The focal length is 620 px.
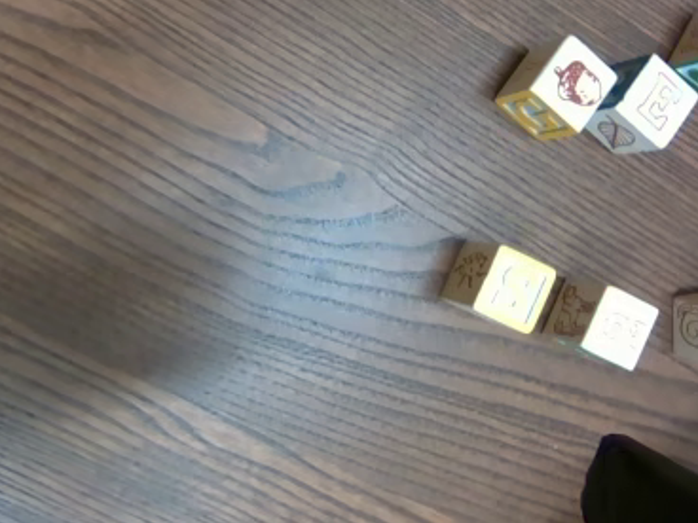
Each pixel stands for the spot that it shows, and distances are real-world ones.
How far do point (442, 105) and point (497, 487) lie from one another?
0.188 m

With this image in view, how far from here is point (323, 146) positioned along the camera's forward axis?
276mm

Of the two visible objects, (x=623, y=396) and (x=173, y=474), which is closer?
(x=173, y=474)

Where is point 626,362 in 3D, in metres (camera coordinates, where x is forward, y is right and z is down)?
(0.297, 0.122, 0.045)

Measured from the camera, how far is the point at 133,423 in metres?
0.258

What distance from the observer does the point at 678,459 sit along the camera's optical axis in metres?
0.351

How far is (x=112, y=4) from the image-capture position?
0.243m

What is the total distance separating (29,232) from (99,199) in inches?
1.25

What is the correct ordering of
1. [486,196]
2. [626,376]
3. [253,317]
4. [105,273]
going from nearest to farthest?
1. [105,273]
2. [253,317]
3. [486,196]
4. [626,376]

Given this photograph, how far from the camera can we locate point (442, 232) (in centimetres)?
29.8

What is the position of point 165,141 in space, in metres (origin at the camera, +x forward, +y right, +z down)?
(0.254, -0.078, -0.051)

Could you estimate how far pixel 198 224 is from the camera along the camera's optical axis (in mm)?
261

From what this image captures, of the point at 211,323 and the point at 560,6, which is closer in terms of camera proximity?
the point at 211,323

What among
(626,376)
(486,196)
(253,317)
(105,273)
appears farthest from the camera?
(626,376)

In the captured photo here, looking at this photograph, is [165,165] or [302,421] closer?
[165,165]

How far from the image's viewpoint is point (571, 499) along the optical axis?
1.089 feet

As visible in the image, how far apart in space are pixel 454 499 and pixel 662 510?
24.4 cm

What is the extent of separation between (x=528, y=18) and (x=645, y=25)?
6.5 centimetres

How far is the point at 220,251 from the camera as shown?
26.5 centimetres

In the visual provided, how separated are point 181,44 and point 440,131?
0.407 feet

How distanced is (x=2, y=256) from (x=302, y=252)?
0.127 metres

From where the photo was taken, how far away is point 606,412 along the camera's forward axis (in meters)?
0.334

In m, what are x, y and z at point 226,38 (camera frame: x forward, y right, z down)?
(0.259, -0.053, -0.096)
